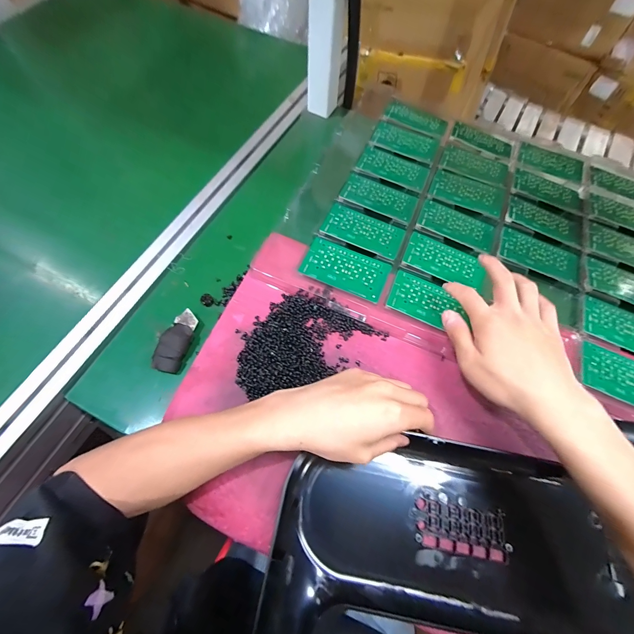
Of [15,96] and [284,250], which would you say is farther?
[15,96]

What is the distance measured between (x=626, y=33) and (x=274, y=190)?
2.04 metres

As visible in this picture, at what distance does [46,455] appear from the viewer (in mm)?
363

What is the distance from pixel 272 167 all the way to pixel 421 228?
256 mm

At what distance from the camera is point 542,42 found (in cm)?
158.9

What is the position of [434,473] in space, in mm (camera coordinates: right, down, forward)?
(117, 157, 304)

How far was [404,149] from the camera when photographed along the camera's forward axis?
50.2 cm

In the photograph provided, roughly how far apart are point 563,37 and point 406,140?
183.6cm

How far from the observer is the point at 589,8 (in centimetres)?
142.9

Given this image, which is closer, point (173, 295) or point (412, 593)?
point (412, 593)

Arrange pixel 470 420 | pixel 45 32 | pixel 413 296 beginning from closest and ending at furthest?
pixel 470 420, pixel 413 296, pixel 45 32

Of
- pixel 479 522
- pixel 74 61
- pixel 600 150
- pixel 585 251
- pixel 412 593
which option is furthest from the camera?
pixel 600 150

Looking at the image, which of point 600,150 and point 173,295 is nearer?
point 173,295

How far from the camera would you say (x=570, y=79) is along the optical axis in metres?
1.61

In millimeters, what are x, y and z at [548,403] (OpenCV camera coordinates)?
(184, 69, 242)

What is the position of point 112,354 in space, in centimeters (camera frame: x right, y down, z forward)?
(-23.4, 4.3, 35.7)

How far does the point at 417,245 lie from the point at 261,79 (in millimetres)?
617

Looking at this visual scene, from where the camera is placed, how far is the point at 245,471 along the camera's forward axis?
0.996 feet

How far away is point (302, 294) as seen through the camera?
0.39 metres

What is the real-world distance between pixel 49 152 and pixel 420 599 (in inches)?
49.30

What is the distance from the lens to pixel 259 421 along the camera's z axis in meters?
0.26

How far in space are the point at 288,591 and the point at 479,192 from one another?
53.7cm

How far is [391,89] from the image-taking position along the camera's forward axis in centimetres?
86.0
